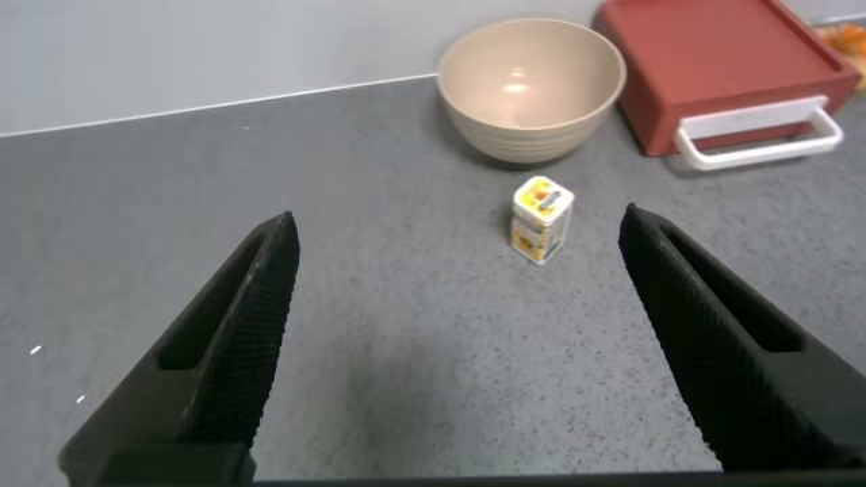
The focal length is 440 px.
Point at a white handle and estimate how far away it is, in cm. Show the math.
Position in the image: (799, 110)
Edges: (678, 147), (834, 121)
Span in pixels = sqrt((834 - 678)**2 + (147 - 121)**2) = 158 px
Real span ~ 15.6 cm
Depth = focal length * real span / span in pixels = 440 * 15.6 / 158 = 43.4 cm
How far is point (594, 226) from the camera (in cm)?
46.5
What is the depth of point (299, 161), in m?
0.578
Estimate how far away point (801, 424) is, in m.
0.062
